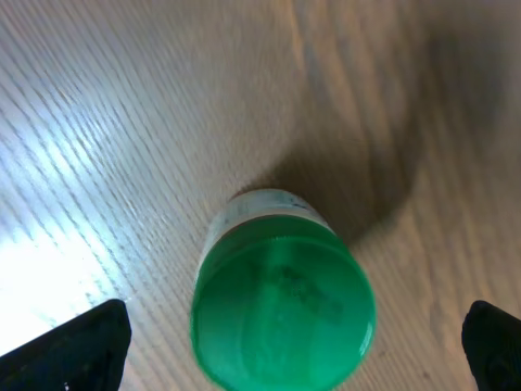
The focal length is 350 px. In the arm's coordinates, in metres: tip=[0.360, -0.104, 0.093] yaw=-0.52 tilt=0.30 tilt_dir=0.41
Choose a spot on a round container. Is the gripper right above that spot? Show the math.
Round container: pixel (282, 326)
Going straight down, the gripper lands at: (278, 283)
Offset right in the picture ~ 0.001 m
Offset up in the picture ~ -0.016 m
Picture right, in the arm's axes = (cos(yaw), sin(yaw)) = (cos(-0.52), sin(-0.52)) = (0.868, -0.497)
Picture up, in the arm's axes = (-sin(yaw), cos(yaw)) = (0.497, 0.868)
Move = offset right * picture right + offset up * picture up = 0.001 * (0.868, -0.497) + (-0.016) * (0.497, 0.868) = (-0.007, -0.014) m
Target = tip + move = (0.360, -0.104) + (-0.007, -0.014) = (0.353, -0.118) m
Distance to move = sqrt((-0.007)**2 + (-0.014)**2) = 0.016 m
Lined up (within 0.02 m)? 0.016 < 0.02, so yes
